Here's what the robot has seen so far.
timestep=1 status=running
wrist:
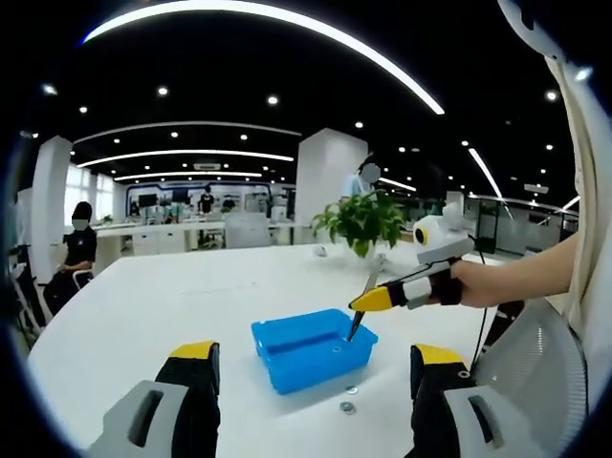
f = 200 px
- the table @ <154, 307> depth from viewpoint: 0.367 m
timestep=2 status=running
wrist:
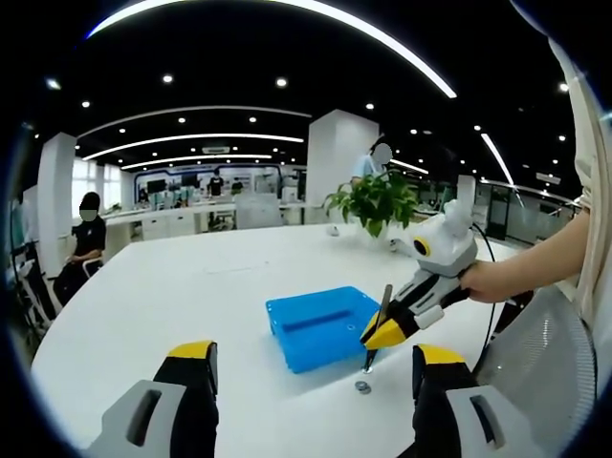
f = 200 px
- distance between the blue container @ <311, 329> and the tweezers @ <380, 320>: 0.137 m
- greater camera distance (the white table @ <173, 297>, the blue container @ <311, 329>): The white table
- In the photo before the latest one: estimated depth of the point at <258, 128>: 3.225 m
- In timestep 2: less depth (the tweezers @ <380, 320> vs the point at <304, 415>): The point at <304, 415>
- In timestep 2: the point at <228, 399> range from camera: 0.171 m
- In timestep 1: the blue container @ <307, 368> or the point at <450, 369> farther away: The blue container @ <307, 368>
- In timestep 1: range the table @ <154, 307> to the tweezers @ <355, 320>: 0.477 m
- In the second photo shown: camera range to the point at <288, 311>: 0.319 m
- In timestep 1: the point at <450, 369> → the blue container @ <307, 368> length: 0.193 m
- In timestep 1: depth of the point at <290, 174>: 5.016 m
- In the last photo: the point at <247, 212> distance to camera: 1.693 m
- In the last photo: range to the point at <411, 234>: 0.226 m
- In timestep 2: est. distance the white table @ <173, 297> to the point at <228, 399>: 0.306 m
